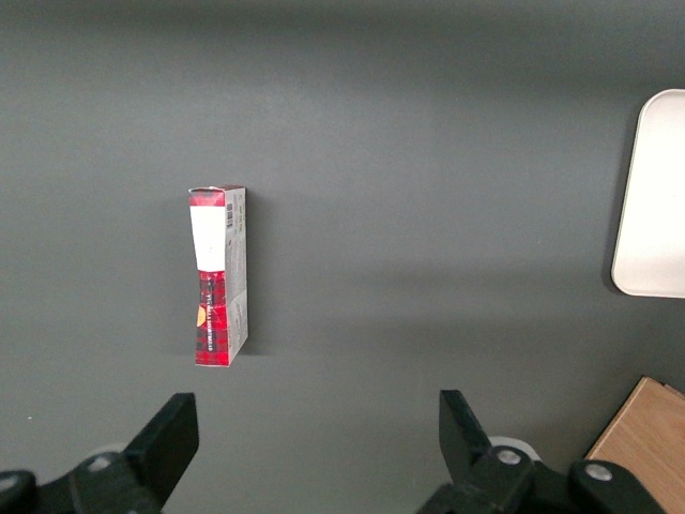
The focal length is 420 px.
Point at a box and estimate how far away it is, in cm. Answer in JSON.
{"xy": [219, 272], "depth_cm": 45.2}
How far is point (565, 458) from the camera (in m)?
0.619
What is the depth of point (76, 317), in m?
0.560
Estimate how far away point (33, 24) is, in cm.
48.8
